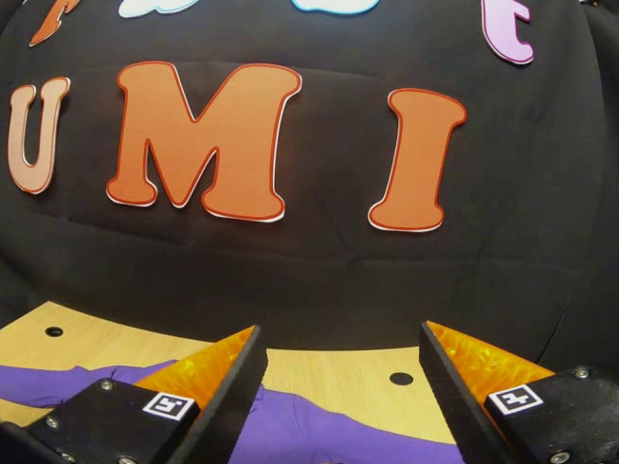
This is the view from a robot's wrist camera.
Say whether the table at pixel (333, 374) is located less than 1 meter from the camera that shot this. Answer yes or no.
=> Yes
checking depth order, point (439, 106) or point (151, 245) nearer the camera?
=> Point (439, 106)
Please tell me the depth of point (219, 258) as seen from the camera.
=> 0.567 meters
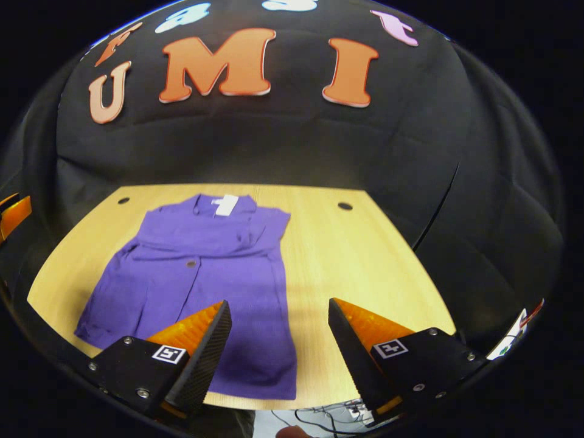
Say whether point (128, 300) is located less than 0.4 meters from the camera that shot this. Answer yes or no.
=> Yes
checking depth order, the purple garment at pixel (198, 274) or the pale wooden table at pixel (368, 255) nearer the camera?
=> The purple garment
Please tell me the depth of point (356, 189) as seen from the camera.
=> 0.770 meters
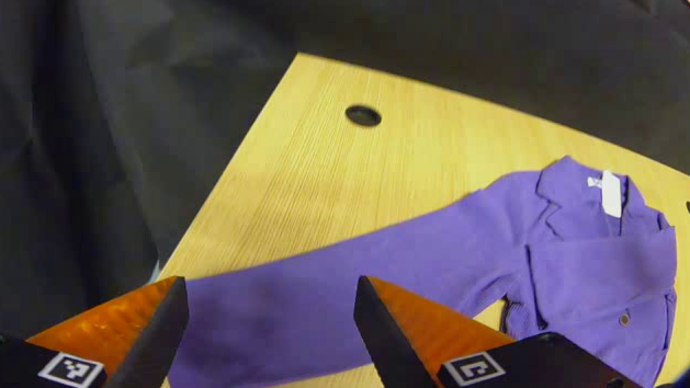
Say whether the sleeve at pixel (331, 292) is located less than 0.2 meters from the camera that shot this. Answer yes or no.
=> No
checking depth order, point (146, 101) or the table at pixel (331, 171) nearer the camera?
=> The table at pixel (331, 171)
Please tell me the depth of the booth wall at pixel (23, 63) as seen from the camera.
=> 0.337 meters
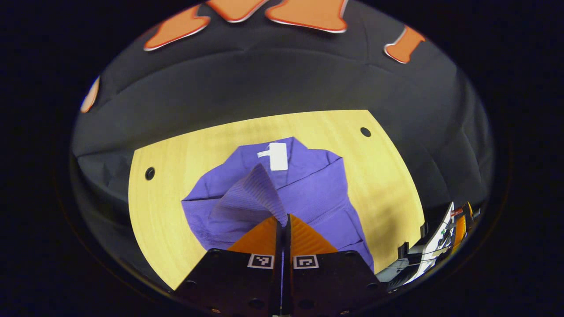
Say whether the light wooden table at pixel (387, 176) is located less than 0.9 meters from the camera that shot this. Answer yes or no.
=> Yes
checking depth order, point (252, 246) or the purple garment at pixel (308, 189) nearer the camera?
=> Point (252, 246)
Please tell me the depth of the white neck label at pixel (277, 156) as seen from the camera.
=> 0.430 meters
